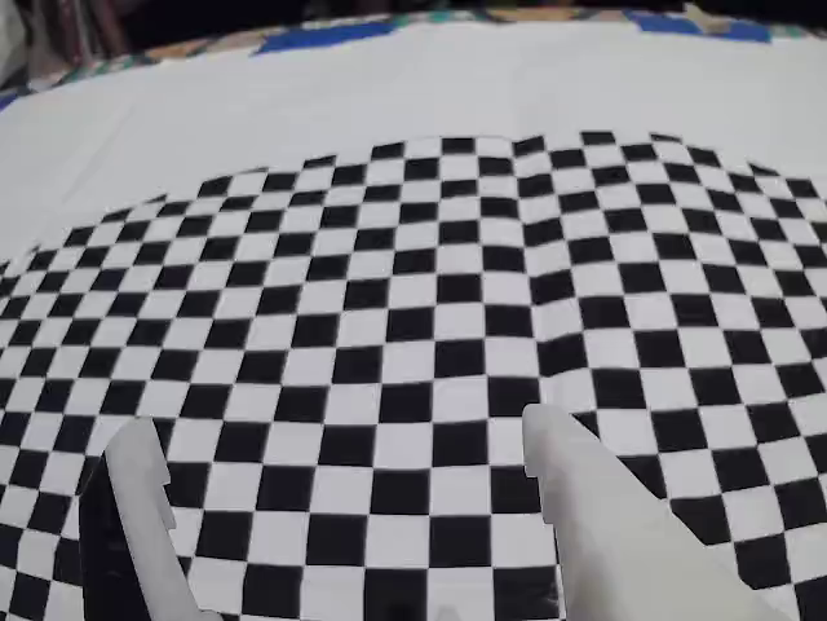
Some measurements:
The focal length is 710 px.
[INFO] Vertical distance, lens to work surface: 0.205 metres
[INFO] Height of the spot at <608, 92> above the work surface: 0.000 metres
